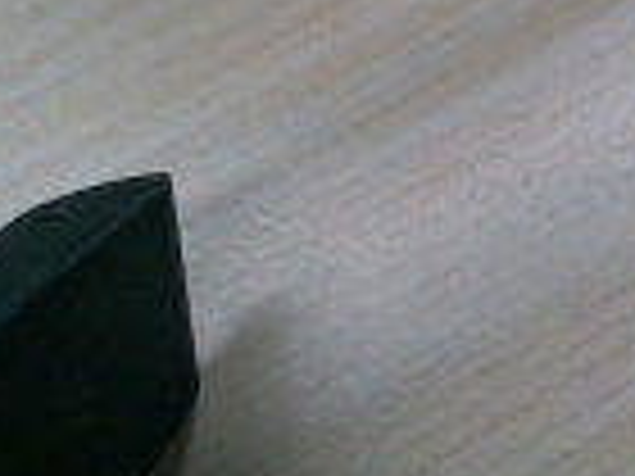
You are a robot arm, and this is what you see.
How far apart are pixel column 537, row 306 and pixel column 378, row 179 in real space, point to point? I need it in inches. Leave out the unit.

1.1

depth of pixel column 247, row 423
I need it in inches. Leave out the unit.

5.1

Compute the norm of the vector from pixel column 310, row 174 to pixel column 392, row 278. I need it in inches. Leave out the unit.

0.8

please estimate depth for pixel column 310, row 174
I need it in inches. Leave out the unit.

5.6

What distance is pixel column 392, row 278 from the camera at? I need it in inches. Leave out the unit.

5.2

